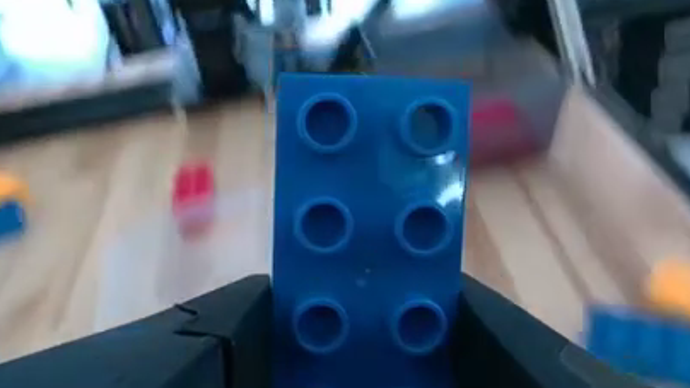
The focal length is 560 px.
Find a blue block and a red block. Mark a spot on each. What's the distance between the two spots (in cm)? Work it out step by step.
Blue block: at (373, 132), depth ≈ 9.4 cm
Red block: at (195, 183), depth ≈ 52.2 cm
Difference in the image plane ≈ 11.2 cm
Depth difference = 52.2 − 9.4 = 42.8 cm
Total distance = √(difference in the image plane² + depth difference²) = √(11.2² + 42.8²) = 44.2 cm
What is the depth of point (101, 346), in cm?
5.9
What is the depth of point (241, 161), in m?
0.559
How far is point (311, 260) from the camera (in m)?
0.094
